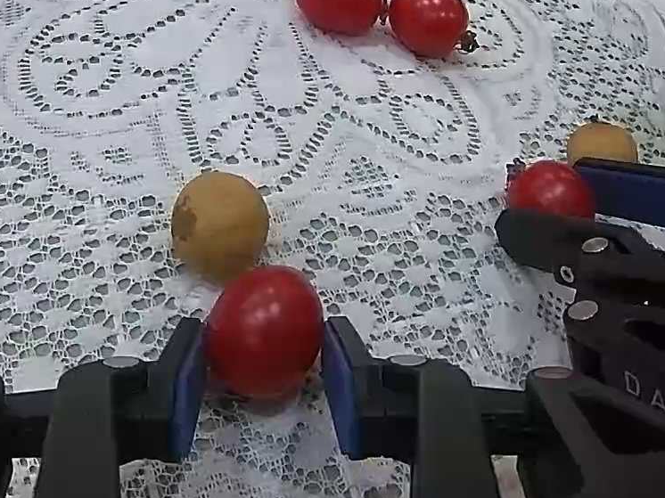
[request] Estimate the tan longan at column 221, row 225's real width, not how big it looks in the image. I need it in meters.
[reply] 0.027 m
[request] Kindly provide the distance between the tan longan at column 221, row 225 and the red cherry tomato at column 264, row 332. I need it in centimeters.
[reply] 4.0 cm
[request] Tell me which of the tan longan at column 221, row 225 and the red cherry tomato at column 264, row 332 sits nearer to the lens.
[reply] The red cherry tomato
